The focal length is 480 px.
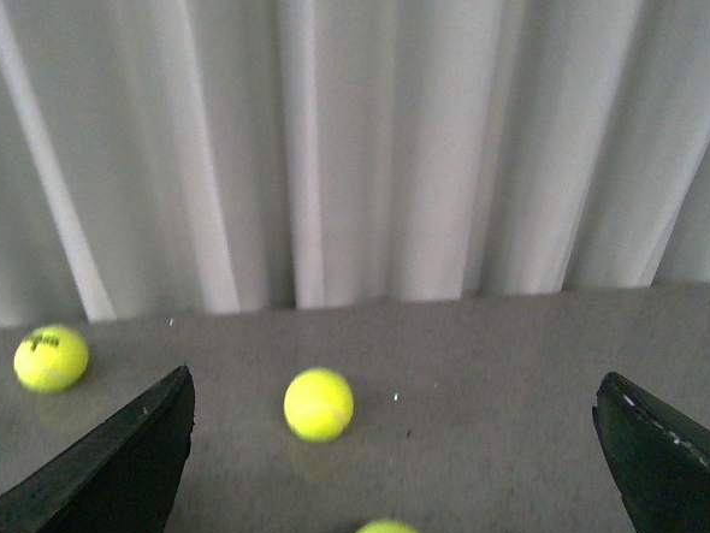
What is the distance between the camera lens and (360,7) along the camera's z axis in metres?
0.480

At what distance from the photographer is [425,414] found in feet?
1.660

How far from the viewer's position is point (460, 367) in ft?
1.875

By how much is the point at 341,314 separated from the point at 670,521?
0.586 metres

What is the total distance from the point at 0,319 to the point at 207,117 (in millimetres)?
407

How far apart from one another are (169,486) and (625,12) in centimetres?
59.6

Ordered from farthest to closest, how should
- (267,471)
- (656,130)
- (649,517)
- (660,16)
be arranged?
(656,130), (660,16), (267,471), (649,517)

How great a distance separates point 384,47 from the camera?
1.682 feet

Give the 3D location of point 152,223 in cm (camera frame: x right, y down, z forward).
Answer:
(-25.7, -5.5, 60.3)

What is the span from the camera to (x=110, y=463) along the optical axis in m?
0.071

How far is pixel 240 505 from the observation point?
0.412 m

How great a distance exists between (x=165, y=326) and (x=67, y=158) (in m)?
0.237

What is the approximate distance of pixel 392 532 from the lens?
335 mm

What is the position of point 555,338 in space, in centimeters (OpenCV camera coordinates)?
(26.1, 9.4, 62.4)

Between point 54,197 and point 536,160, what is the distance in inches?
22.85

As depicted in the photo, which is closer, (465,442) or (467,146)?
(465,442)

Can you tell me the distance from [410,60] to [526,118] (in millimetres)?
168

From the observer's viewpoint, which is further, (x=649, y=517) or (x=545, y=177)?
(x=545, y=177)

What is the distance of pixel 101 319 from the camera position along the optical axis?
0.637 meters

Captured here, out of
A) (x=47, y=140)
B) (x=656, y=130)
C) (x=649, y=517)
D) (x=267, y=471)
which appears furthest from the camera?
(x=656, y=130)

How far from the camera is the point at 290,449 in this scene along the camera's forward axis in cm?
46.4

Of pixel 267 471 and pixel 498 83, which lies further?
pixel 498 83

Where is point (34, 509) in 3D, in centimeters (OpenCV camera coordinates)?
(-4.3, 3.2, 6.2)
